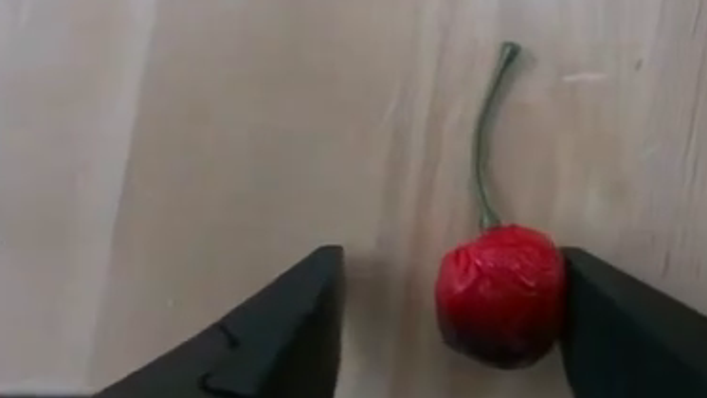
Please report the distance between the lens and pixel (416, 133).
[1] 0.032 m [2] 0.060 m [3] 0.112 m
3
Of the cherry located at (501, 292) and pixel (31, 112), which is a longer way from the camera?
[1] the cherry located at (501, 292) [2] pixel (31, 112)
2
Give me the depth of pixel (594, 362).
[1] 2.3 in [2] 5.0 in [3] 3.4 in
3
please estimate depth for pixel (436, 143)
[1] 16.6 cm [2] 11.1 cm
2
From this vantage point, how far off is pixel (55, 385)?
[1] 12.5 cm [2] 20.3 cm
1
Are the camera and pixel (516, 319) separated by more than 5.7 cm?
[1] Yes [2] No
1
